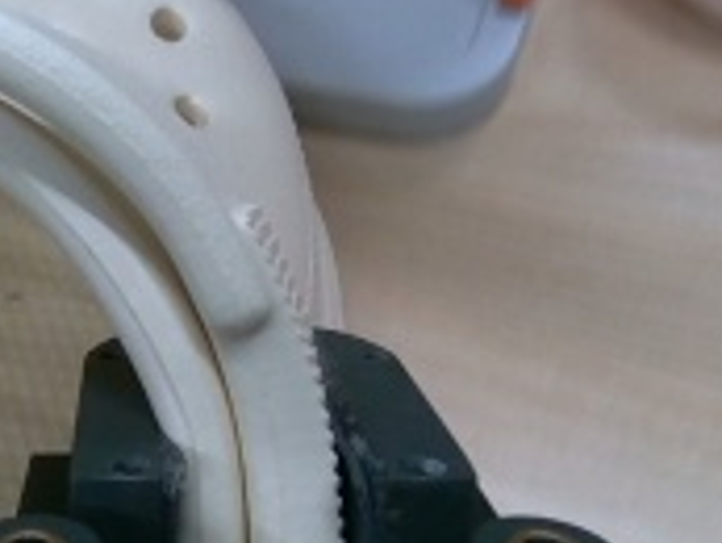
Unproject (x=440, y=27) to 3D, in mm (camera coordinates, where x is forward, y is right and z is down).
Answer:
(223, 17, -56)

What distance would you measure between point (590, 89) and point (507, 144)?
0.078 feet

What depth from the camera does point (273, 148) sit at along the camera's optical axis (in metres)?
0.14

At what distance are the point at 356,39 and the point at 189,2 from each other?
7.6cm

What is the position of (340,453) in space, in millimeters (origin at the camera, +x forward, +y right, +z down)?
(84, -2, 17)

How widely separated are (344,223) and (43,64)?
136 millimetres

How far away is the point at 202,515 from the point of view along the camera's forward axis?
78 millimetres

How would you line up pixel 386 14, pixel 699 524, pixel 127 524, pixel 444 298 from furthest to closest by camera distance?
pixel 386 14
pixel 444 298
pixel 699 524
pixel 127 524

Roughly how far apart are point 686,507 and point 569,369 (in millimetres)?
32

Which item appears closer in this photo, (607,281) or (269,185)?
(269,185)

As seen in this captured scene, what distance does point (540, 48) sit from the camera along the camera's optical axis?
234mm

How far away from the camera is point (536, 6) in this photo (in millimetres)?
241

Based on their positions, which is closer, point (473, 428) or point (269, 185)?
point (269, 185)

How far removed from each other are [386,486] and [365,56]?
159 mm

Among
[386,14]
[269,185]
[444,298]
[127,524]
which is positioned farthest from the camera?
[386,14]

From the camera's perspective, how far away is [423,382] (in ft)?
0.62

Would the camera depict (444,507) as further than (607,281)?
No

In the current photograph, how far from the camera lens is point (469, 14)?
0.739 feet

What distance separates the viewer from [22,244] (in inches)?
7.65

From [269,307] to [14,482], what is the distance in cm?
11.0

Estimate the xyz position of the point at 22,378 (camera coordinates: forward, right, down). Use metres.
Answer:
(0.178, -0.069, 0.022)

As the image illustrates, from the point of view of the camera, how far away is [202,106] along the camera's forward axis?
0.13 m

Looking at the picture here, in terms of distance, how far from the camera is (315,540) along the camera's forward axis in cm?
8.0
